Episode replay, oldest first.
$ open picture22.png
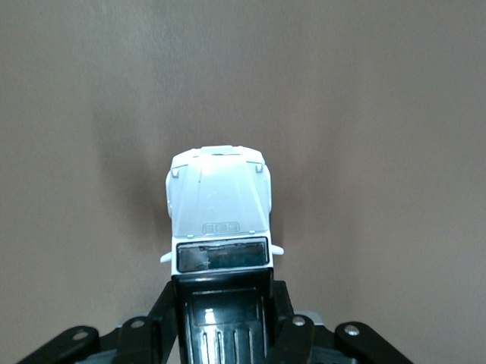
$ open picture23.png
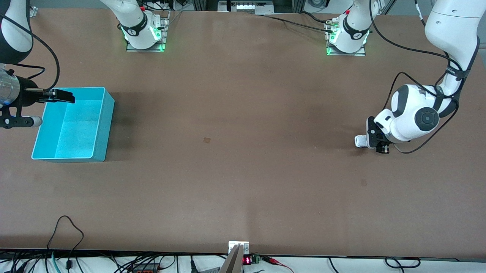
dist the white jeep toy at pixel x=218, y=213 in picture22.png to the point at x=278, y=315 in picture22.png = 50 mm
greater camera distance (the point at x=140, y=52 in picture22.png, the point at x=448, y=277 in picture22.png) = the point at x=448, y=277 in picture22.png
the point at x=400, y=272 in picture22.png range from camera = 185 mm
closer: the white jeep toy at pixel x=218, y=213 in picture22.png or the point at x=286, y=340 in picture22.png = the point at x=286, y=340 in picture22.png
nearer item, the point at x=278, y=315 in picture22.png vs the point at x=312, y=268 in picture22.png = the point at x=278, y=315 in picture22.png
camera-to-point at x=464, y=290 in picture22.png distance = 193 mm
